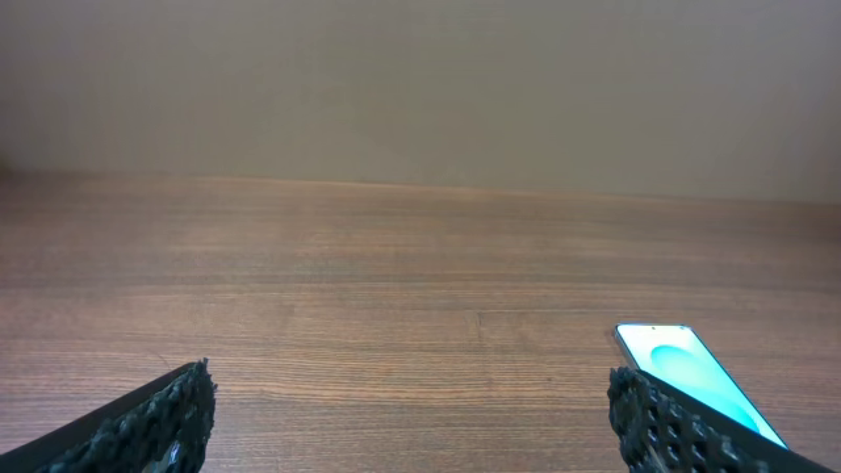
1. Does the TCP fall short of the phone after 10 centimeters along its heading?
Yes
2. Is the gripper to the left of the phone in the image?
Yes
